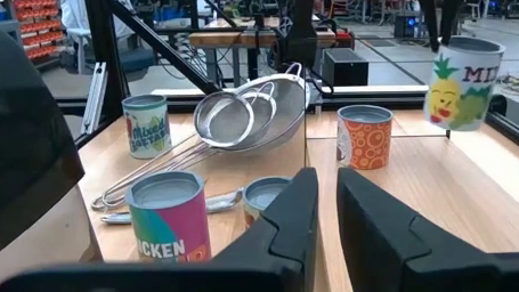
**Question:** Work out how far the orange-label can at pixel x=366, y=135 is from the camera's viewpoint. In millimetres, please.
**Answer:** 416 mm

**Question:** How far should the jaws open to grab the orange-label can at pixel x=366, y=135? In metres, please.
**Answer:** 0.062 m

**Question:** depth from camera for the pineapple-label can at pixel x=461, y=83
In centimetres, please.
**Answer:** 39.2 cm

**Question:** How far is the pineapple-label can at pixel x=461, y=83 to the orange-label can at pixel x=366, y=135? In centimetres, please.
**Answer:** 11.3 cm

